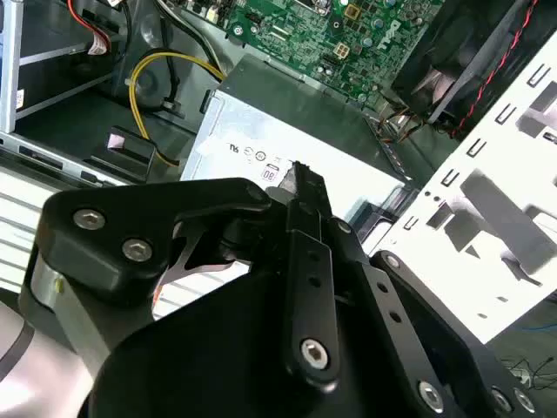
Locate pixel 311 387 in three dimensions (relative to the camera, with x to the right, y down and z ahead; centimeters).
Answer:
(0.6, 3.2, 6.1)

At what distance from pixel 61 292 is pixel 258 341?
4.6 cm

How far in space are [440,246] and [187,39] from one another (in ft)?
1.249

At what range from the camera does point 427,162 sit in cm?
24.8

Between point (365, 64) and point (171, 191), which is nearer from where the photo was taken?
point (171, 191)

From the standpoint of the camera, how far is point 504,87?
0.602 ft

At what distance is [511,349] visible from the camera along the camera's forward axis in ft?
5.895

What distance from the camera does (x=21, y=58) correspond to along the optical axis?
201mm

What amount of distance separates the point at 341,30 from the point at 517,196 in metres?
0.278

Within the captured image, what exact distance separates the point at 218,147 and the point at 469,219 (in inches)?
12.64

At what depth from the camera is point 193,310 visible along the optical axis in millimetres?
71

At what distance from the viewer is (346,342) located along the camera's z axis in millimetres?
82

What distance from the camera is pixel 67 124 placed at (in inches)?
10.19

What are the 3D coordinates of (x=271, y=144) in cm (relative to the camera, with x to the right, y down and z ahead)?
(-0.4, -3.8, 21.5)

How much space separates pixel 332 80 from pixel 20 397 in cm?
47.0

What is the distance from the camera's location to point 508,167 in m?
0.375

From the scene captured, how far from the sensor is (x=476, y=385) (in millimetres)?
81

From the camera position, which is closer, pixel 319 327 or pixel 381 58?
pixel 319 327

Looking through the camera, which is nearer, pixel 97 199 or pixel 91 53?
pixel 97 199

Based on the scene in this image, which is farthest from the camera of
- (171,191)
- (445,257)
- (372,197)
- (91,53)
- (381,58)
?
(445,257)

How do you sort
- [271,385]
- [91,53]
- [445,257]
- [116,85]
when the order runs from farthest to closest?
[445,257], [116,85], [91,53], [271,385]

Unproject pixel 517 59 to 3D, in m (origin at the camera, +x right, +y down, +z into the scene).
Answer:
(0.124, -0.076, 0.176)

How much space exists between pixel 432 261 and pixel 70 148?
1.409 ft
